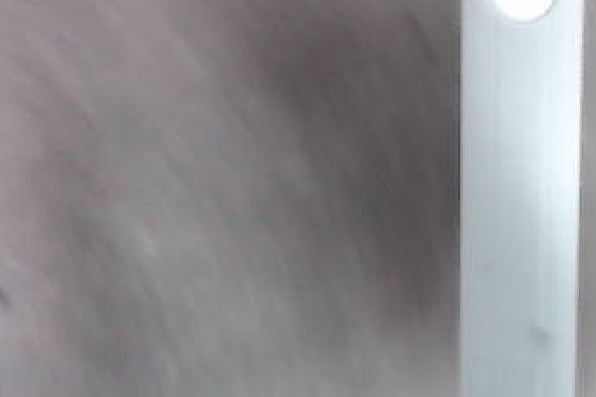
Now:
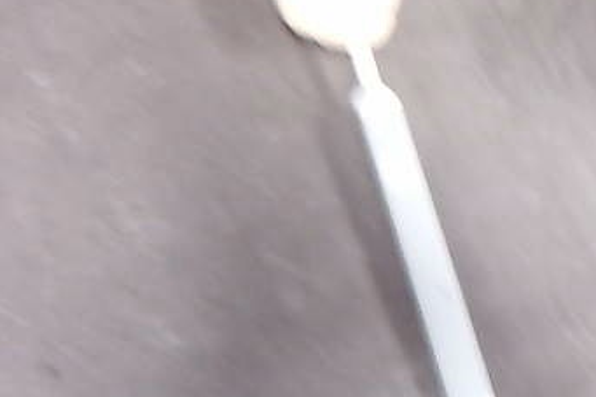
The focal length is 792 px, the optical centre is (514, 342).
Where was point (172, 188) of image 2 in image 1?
[118, 17]
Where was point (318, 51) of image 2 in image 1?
out of view
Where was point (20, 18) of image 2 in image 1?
out of view
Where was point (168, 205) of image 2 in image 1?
[116, 44]
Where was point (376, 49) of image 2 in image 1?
out of view
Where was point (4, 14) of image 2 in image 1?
out of view
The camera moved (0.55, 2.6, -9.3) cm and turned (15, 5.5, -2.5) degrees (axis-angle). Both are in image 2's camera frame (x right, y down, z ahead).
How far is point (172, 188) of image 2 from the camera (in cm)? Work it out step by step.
Same point in image 1: (118, 17)
Lens distortion: small
Without the rotation = (118, 17) rotated by (-15, -5.5, 2.5) degrees = (61, 212)
Shift in x = 61 − 172 = -111 px
Pixels from centre = 61 − 514 = -453 px
Depth = (focal length × move right − pixels from centre × move ahead) ÷ shift = (792 × 0.55 − (-453) × (-9.3)) ÷ (-111) = (435.6 − 4212.9) ÷ (-111) = -3777.3 ÷ (-111) = 34.0 cm
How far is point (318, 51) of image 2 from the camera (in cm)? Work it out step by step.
Same point in image 1: out of view, so can't triangulate
Depth by eye ≈ 37.4 cm
